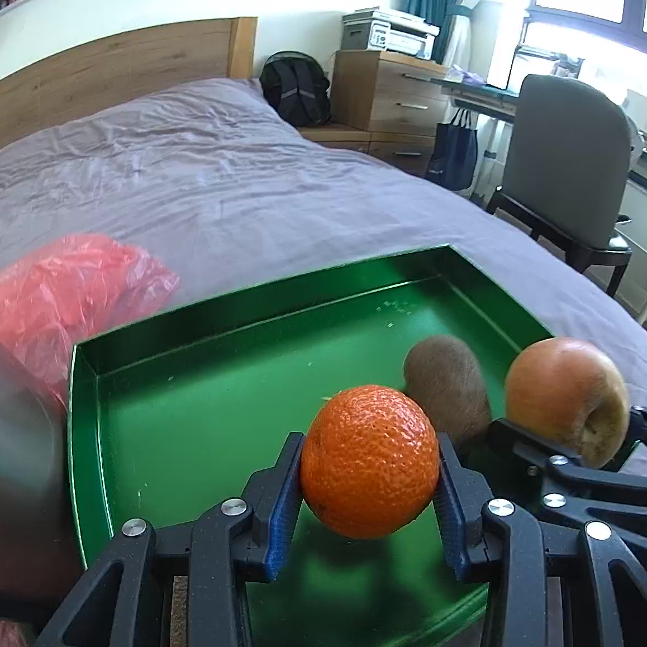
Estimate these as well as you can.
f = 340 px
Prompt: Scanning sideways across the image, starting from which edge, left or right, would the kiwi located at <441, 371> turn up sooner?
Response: right

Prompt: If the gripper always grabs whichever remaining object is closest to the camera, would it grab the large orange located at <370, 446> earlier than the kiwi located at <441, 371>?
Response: yes

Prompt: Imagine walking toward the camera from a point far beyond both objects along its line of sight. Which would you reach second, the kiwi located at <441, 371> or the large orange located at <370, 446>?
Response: the large orange

